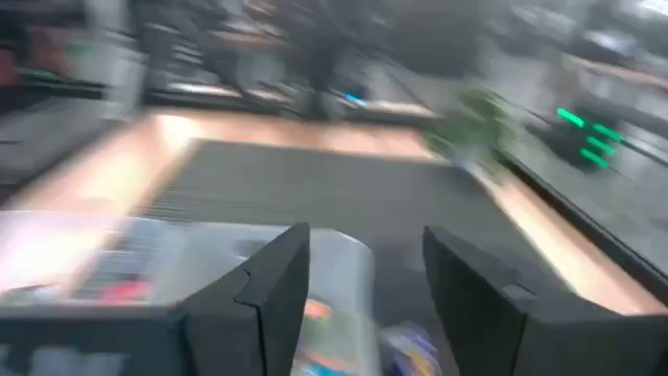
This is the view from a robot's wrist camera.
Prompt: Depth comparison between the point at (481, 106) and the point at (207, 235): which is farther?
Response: It's the point at (481, 106).

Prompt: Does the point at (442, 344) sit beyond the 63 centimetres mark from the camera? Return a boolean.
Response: False

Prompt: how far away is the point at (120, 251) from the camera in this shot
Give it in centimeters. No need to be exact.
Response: I'd say 27 centimetres.

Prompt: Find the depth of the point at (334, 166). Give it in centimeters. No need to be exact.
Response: 56 centimetres.

